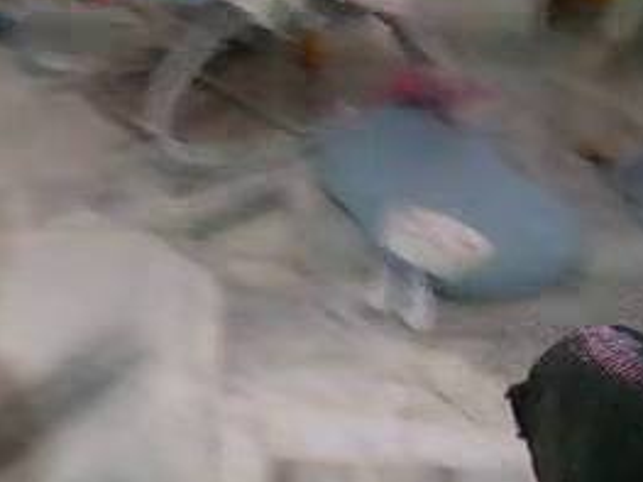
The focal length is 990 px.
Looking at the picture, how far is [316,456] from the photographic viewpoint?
1.146 m

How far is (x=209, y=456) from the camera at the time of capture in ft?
3.701

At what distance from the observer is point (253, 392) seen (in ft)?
4.000

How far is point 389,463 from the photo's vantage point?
114.8cm
